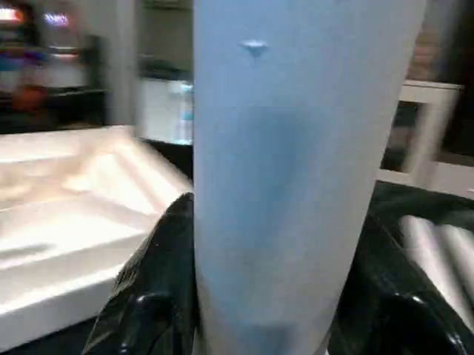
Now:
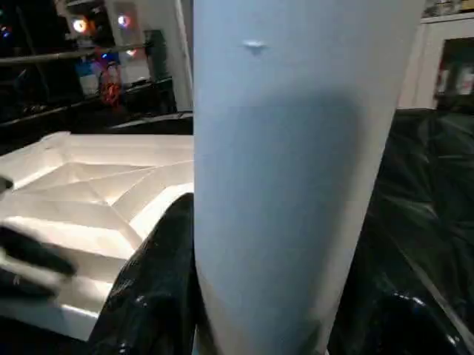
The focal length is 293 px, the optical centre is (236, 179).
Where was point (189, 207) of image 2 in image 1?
on the gripper
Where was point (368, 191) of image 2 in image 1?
on the gripper
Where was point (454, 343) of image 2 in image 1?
on the gripper
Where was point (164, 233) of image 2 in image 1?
on the gripper
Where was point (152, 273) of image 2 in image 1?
on the gripper
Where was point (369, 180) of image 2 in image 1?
on the gripper
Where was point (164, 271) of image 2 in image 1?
on the gripper
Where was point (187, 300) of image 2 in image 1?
on the gripper
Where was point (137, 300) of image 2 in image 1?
on the gripper
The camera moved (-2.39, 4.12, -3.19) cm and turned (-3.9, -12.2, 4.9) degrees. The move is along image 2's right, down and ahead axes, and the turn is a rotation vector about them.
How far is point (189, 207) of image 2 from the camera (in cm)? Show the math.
Match in image 1: it moves with the camera, so can't triangulate
Depth by eye ≈ 7.8 cm
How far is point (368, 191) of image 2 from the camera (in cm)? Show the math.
Match in image 1: it moves with the camera, so can't triangulate
Depth by eye ≈ 6.1 cm
